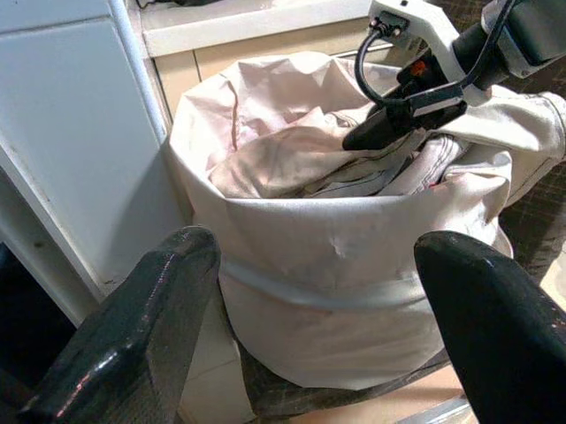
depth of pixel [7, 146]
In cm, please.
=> 28.1
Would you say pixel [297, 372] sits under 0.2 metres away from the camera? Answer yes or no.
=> no
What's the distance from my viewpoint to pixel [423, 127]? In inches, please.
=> 11.5
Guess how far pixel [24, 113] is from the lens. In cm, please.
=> 27.3
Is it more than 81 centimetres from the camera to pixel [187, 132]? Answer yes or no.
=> no
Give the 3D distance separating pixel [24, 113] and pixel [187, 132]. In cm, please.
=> 14.0
